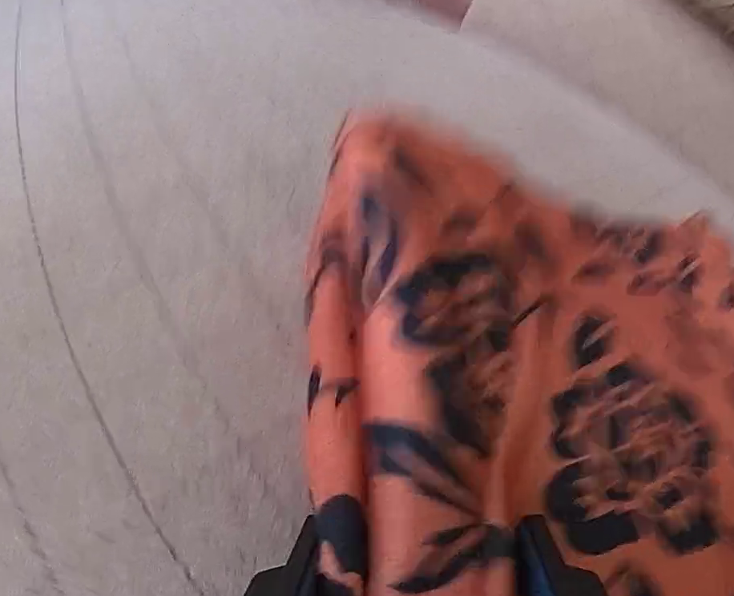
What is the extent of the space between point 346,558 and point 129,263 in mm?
131

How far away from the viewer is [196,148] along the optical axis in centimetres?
21.9

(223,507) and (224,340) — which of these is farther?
(224,340)

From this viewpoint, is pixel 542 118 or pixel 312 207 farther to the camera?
pixel 542 118

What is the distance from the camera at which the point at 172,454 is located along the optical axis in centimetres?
13.1

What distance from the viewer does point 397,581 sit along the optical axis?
91 millimetres

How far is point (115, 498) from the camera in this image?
117 millimetres

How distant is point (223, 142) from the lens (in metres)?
0.23

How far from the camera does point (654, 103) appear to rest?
545mm

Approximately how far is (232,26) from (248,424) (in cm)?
30.5

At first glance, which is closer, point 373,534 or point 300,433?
point 373,534

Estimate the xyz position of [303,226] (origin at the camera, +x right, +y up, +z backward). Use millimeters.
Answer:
(-27, 31, -209)

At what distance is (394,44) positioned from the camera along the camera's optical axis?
39.1cm

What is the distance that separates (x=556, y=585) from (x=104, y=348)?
144 millimetres

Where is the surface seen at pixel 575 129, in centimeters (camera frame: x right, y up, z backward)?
(19.6, 17.5, -43.6)

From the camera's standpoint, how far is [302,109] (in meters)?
0.27
